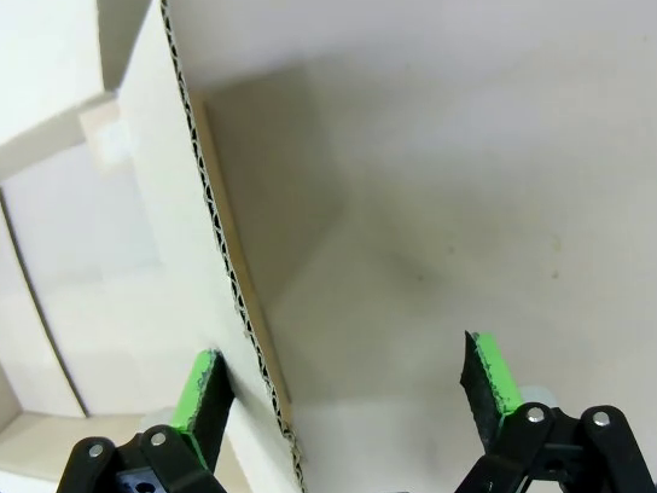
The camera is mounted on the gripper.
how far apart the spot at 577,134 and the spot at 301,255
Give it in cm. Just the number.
20.5
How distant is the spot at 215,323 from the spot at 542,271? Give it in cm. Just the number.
23.5
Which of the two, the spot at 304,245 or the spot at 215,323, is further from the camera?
spot at 304,245
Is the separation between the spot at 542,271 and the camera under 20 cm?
no
